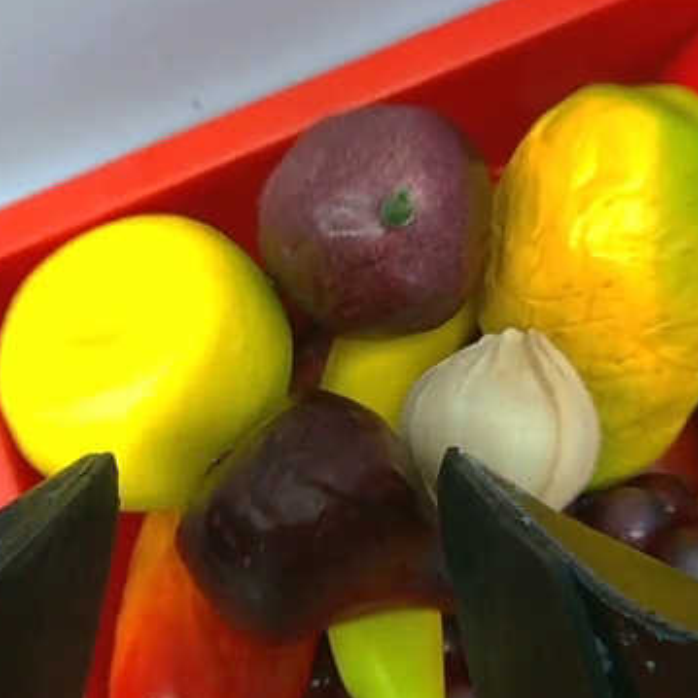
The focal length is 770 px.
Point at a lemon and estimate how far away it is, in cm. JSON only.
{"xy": [142, 350], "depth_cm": 17.3}
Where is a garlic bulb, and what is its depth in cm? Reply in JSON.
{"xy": [506, 399], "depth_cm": 15.8}
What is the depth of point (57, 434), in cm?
17.7
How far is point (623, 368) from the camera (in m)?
0.173
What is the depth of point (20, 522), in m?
0.106
